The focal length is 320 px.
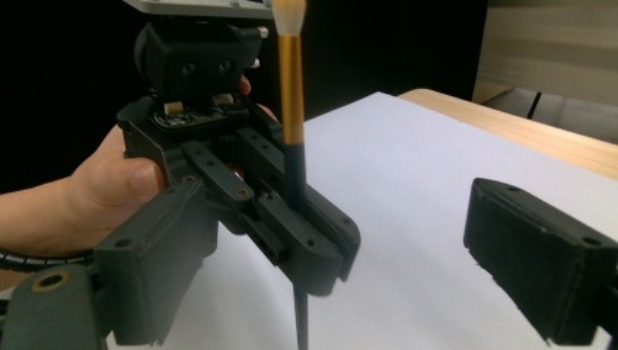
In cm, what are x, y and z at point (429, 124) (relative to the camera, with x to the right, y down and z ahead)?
(18.1, -7.4, 47.2)

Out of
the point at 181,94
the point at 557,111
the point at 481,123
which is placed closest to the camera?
the point at 181,94

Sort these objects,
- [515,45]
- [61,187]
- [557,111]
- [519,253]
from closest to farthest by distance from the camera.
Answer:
[519,253] → [61,187] → [515,45] → [557,111]

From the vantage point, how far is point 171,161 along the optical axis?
0.455 feet

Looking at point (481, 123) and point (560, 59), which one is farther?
point (560, 59)

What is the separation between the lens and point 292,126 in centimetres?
10.7

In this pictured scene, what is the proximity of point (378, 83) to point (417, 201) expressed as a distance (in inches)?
34.16

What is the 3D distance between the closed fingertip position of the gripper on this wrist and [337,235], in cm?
1.7

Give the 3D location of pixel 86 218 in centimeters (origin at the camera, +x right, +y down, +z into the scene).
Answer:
(-13.8, 2.7, 19.6)

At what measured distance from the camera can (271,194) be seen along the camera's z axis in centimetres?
12.6

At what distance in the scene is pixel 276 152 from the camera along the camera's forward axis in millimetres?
162

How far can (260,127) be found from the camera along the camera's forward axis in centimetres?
18.2

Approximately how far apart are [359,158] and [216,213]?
32.3 cm

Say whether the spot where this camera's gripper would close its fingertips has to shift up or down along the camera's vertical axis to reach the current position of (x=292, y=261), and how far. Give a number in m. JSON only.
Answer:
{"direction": "down", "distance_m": 0.025}

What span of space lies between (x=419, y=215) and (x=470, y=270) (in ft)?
0.25

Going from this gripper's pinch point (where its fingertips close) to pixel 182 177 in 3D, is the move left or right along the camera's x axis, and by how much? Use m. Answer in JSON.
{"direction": "left", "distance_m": 0.062}

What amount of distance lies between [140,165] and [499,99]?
213.7 cm

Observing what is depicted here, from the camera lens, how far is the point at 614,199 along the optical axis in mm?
293

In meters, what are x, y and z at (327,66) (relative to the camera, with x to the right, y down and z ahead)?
(0.061, -0.350, 1.026)

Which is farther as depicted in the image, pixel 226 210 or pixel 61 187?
pixel 61 187

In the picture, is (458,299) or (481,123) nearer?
(458,299)

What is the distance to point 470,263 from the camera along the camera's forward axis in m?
0.27

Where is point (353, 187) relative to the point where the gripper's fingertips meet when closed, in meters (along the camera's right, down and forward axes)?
(0.046, 0.009, 0.271)

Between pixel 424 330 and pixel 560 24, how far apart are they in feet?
4.90

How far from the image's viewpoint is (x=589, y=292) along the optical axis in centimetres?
6.2

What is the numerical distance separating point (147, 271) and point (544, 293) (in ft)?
0.27

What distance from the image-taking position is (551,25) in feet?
4.05
